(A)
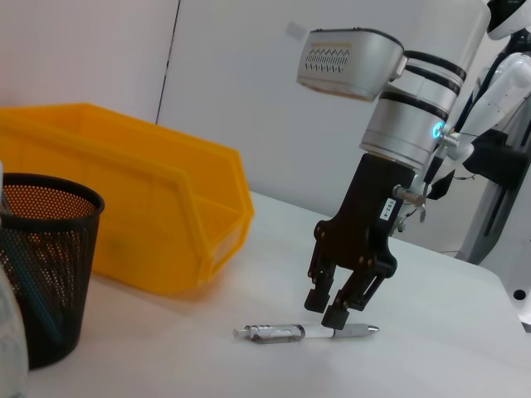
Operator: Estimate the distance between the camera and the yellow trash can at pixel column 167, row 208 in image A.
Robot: 400 millimeters
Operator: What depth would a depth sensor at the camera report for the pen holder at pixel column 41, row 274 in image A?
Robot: 290 millimeters
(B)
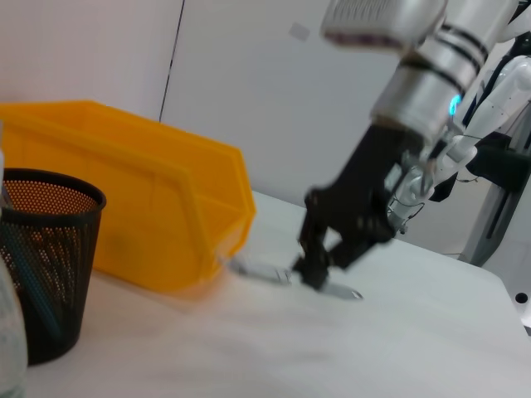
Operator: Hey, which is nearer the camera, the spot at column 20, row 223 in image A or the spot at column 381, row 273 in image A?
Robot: the spot at column 20, row 223 in image A
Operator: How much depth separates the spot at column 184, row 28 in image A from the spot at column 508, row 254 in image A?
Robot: 1011 millimeters
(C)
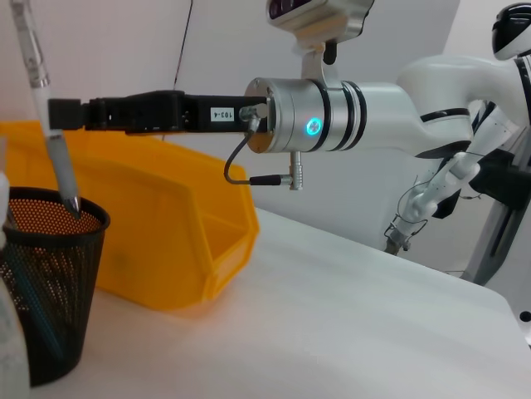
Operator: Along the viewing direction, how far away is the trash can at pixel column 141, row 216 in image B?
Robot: 411 millimeters
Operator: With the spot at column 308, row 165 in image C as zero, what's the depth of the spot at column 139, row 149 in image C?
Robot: -290 millimeters
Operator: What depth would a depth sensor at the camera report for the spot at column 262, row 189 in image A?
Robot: 855 millimeters
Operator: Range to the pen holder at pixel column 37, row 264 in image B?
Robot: 286 millimeters
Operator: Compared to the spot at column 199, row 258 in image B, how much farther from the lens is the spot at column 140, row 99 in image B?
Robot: 385 millimeters
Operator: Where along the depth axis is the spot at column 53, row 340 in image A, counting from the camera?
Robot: 313 millimeters
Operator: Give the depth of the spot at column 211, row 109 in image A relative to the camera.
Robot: 850 millimeters
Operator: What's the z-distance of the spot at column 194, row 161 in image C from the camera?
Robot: 519 millimeters
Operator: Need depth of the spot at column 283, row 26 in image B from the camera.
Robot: 793 millimeters
